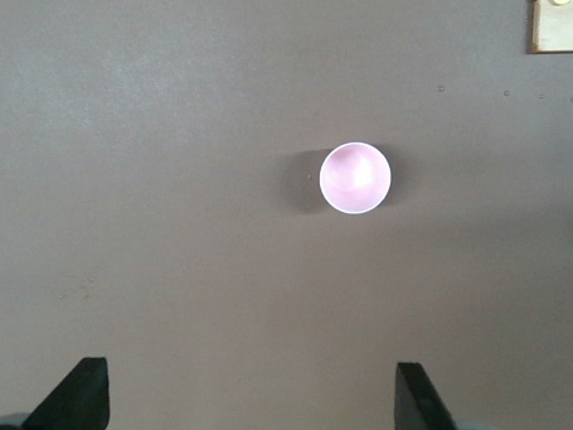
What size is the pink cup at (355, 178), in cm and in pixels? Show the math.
Physical size ~ 8.7 cm
Edge pixels: (320, 178), (391, 178)
Size in pixels = 391 - 320 = 71 px
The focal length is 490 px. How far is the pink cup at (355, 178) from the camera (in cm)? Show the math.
Depth = focal length * physical size / size in pixels = 490 * 8.7 / 71 = 60.0 cm
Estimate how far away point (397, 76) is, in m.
0.586
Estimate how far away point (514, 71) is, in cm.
58.2
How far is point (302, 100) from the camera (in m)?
0.593
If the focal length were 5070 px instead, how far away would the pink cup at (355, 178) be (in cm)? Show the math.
Depth = focal length * physical size / size in pixels = 5070 * 8.7 / 71 = 621.3 cm
